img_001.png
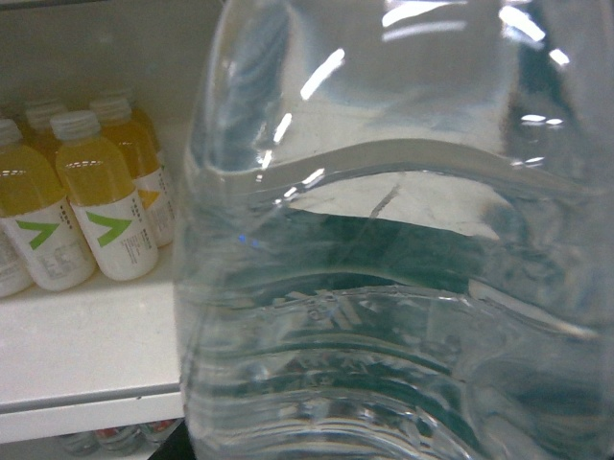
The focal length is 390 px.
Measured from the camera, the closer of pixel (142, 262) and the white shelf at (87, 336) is the white shelf at (87, 336).
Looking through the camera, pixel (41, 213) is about 383 mm away.
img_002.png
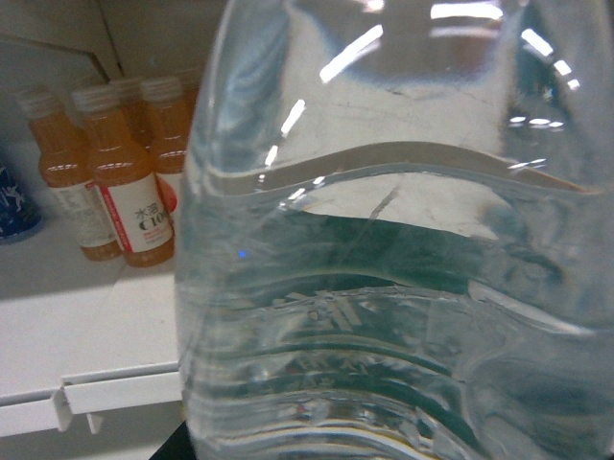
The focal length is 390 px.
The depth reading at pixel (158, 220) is 433 mm.
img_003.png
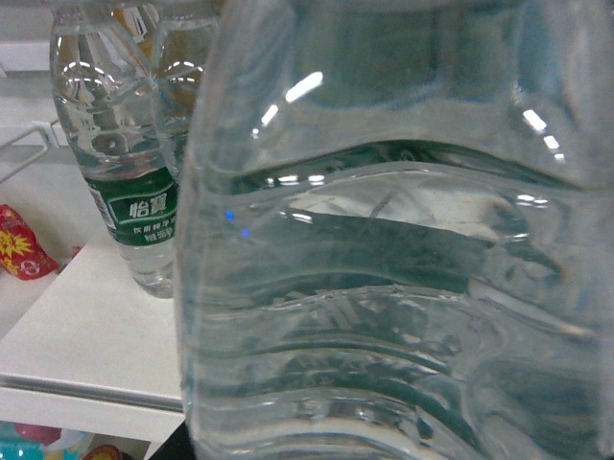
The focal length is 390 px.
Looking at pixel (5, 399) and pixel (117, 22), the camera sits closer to pixel (117, 22).
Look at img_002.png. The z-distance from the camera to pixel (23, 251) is 522 mm.
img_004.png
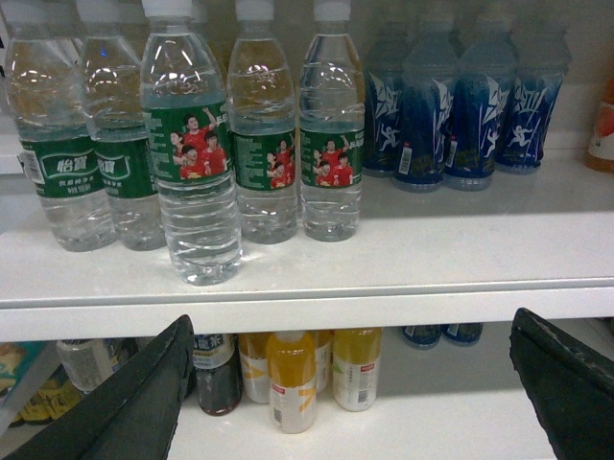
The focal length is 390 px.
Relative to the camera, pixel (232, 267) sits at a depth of 346 mm.
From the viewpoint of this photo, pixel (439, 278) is 349 mm away.
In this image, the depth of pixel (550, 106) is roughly 531 mm.
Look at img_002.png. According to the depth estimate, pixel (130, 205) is 407 mm from the camera.
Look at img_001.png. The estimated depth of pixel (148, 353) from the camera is 345 mm.
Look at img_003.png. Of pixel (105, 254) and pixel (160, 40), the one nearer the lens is pixel (160, 40).
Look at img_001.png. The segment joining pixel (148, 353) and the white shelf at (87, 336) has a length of 78 mm.
